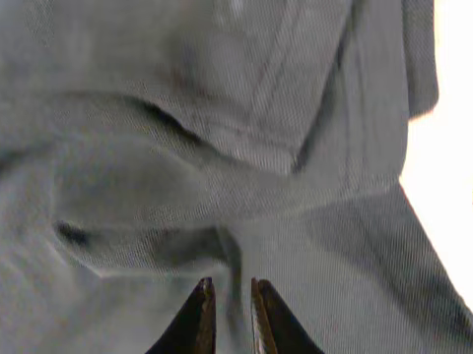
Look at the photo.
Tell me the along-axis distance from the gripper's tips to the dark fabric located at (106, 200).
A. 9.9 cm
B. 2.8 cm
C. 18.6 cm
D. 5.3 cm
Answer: D.
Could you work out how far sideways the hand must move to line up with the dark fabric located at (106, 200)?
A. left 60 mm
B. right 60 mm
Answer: A.
